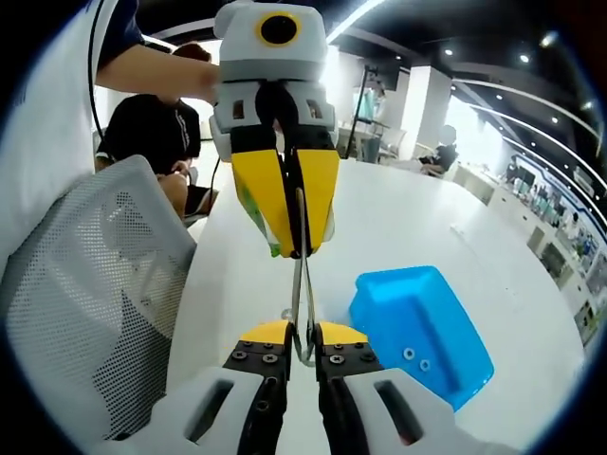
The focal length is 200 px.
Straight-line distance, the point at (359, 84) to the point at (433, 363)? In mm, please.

Best guess: 2158 mm.

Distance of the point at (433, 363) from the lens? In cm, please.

The point at (433, 363) sits about 15.7 cm away.

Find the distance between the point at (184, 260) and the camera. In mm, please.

248 mm.

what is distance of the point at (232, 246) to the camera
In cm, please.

Somewhere near 27.6 cm.

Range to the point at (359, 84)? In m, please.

1.540 m from the camera.

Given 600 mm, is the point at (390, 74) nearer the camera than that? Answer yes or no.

no

